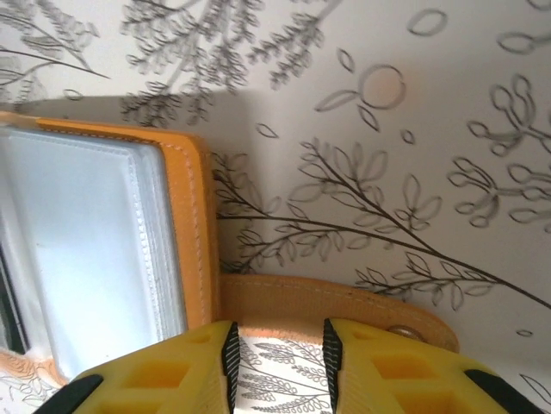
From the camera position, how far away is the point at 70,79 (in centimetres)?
9.6

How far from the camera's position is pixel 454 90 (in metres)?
0.066

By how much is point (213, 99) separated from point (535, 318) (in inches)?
3.59

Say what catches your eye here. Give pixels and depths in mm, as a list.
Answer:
- metal snap (397,329): 84 mm

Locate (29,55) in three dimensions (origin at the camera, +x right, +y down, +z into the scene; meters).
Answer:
(-0.074, -0.045, 0.099)

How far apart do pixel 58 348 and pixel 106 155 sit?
0.297 feet

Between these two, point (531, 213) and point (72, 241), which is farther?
point (72, 241)

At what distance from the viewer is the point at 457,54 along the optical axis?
6.4 centimetres

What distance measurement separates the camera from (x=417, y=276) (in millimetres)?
81

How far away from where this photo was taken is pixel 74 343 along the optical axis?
0.119 metres

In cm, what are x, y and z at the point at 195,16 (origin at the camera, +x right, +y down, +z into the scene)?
(-1.9, -4.4, 7.8)

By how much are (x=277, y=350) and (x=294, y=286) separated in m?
0.026

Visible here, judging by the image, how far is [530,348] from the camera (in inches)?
3.06

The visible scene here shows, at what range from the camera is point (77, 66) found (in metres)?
0.094

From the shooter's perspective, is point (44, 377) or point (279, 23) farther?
point (44, 377)

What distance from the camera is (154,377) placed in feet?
0.233

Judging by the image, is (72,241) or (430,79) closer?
(430,79)

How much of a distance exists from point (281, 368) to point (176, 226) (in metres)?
0.058
